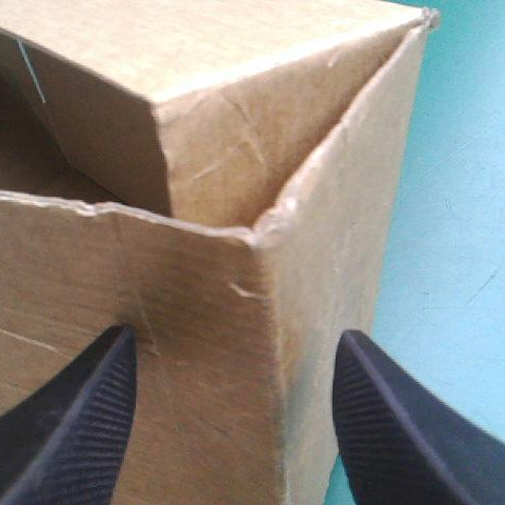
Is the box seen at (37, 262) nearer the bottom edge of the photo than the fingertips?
No.
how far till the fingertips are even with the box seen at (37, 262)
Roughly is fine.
The box seen at (37, 262): 0.01 meters.
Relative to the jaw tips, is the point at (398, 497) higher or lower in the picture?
The point at (398, 497) is lower in the picture.
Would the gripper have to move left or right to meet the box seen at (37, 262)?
Left, I think.
